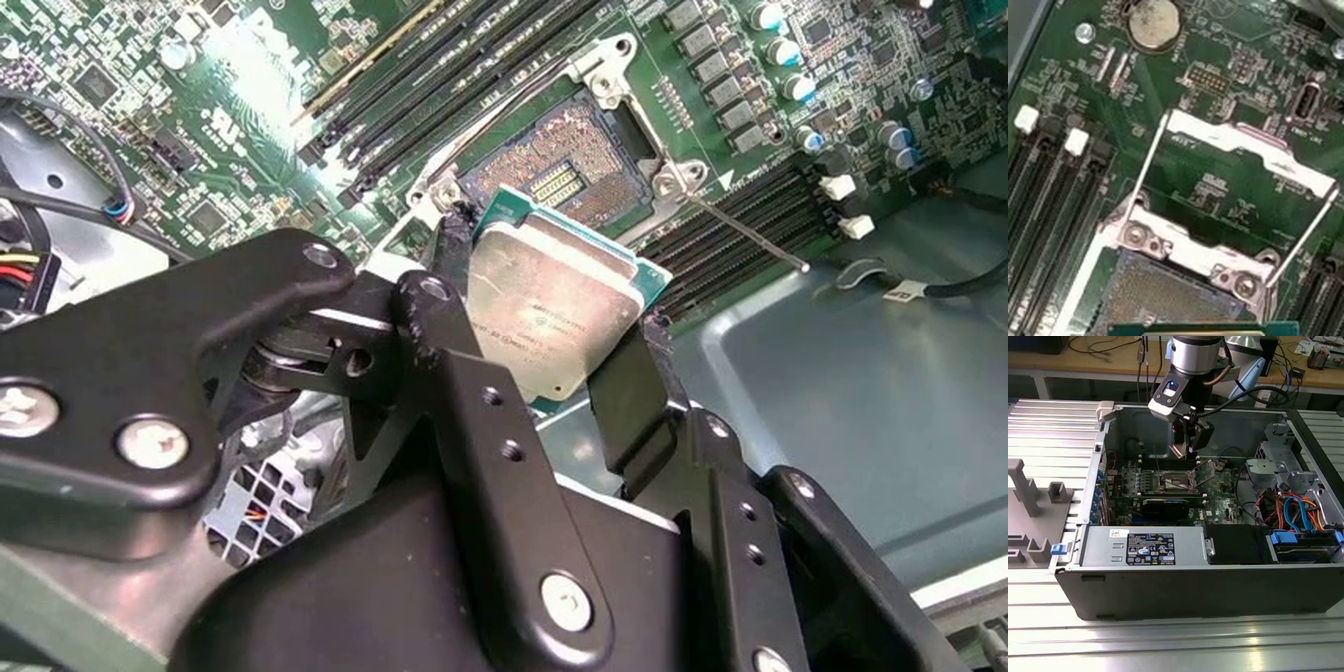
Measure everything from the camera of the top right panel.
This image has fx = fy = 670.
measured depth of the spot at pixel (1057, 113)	26.1 centimetres
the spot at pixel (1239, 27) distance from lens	26.1 centimetres
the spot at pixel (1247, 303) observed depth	25.5 centimetres
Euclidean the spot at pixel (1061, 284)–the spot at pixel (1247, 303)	7.3 centimetres
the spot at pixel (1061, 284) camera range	25.9 centimetres
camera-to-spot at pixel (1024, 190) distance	25.8 centimetres
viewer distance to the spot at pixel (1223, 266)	25.1 centimetres
